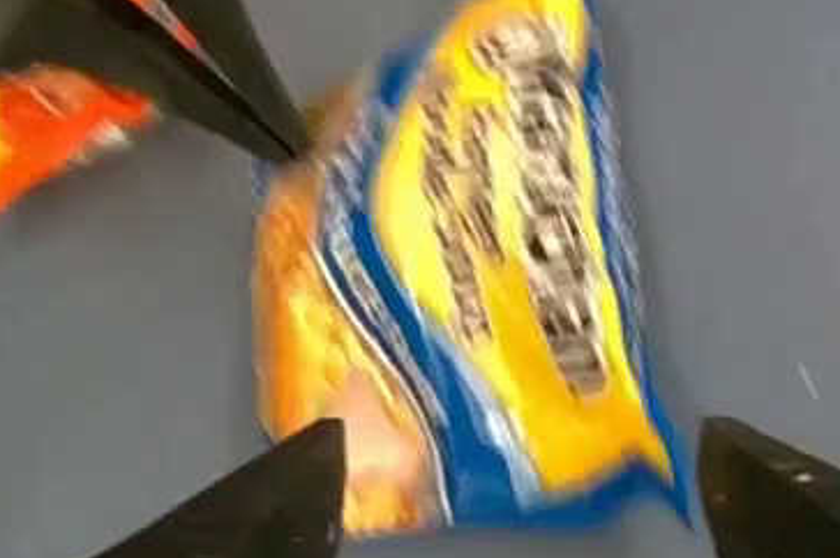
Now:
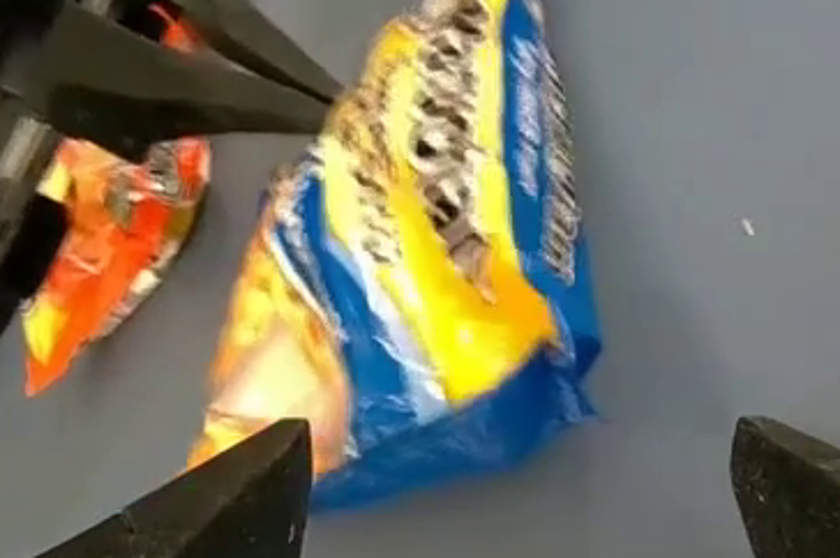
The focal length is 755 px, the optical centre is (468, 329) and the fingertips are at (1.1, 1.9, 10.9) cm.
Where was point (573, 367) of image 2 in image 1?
[673, 492]
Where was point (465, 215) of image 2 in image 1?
[587, 341]
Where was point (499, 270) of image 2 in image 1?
[620, 404]
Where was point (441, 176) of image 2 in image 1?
[564, 294]
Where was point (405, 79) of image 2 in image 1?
[501, 147]
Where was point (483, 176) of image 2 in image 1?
[600, 299]
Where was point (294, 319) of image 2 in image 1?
[370, 374]
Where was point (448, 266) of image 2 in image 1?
[553, 372]
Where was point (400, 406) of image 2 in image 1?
[504, 493]
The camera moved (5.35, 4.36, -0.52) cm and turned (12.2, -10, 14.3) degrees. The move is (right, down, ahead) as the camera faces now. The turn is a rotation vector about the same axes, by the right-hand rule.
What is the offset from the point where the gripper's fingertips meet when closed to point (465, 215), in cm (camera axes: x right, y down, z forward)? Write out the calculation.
In image 1: (587, 341)
Lens distortion: small
Without the rotation = (587, 341) rotated by (-12.2, 10, -14.3) degrees = (751, 458)
Shift in x = 751 - 465 = 286 px
Pixels from centre = 751 - 468 = 283 px
Depth = (focal length · move right - pixels from centre · move ahead) / shift = (755 · 5.35 - 283 · (-0.52)) / 286 = (4039.25 - (-147.16)) / 286 = 4186.41 / 286 = 14.6 cm
Right of the camera = (x - centre x) · depth / focal length = (465 - 468) · 14.6 / 755 = -0.1 cm
Down from the camera = (y - centre y) · depth / focal length = (215 - 329) · 14.6 / 755 = -2.2 cm
From the fingertips = (right, down, depth) - fingertips = (-0.1, -2.2, 14.6) - (1.1, 1.9, 10.9) = (-1.2, -4.1, 3.7) cm
Between the fingers? no
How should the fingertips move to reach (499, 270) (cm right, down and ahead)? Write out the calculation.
In image 1: (620, 404)
Lens distortion: small
Without the rotation = (620, 404) rotated by (-12.2, 10, -14.3) degrees = (809, 518)
Shift in x = 809 - 499 = 310 px
Pixels from centre = 809 - 468 = 341 px
Depth = (focal length · move right - pixels from centre · move ahead) / shift = (755 · 5.35 - 341 · (-0.52)) / 310 = (4039.25 - (-177.32)) / 310 = 4216.57 / 310 = 13.6 cm
Right of the camera = (x - centre x) · depth / focal length = (499 - 468) · 13.6 / 755 = 0.6 cm
Down from the camera = (y - centre y) · depth / focal length = (270 - 329) · 13.6 / 755 = -1.1 cm
From the fingertips = (right, down, depth) - fingertips = (0.6, -1.1, 13.6) - (1.1, 1.9, 10.9) = (-0.5, -3.0, 2.7) cm
Between the fingers? no
